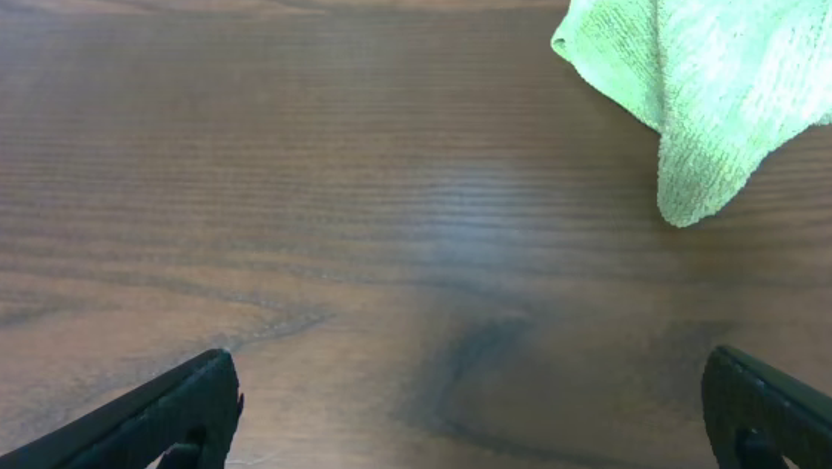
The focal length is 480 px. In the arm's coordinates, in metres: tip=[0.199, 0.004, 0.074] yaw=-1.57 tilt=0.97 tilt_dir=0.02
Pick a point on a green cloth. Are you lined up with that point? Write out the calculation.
Green cloth: pixel (749, 42)
Going straight down, the gripper lands at: (467, 437)
Gap right in the image ~ 0.109 m
Gap up in the image ~ 0.133 m
Image right, in the arm's axes = (cos(yaw), sin(yaw)) = (cos(-1.57), sin(-1.57)) = (0.001, -1.000)
Image up, in the arm's axes = (-sin(yaw), cos(yaw)) = (1.000, 0.001)
Move = gap right * image right + gap up * image up = 0.109 * (0.001, -1.000) + 0.133 * (1.000, 0.001) = (0.133, -0.109) m
New position = tip + move = (0.199, 0.004) + (0.133, -0.109) = (0.332, -0.105) m
Length of the move = sqrt(0.133**2 + (-0.109)**2) = 0.172 m
Lined up (within 0.02 m)? 0.172 >= 0.02, so no
